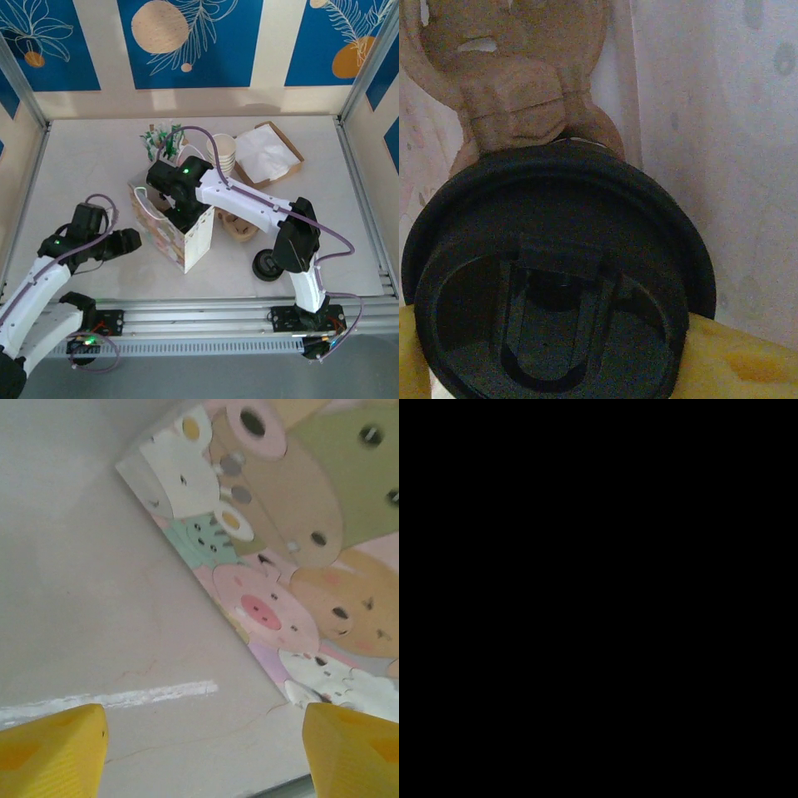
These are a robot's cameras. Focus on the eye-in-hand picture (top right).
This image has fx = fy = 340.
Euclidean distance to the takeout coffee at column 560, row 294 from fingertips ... 1.8 cm
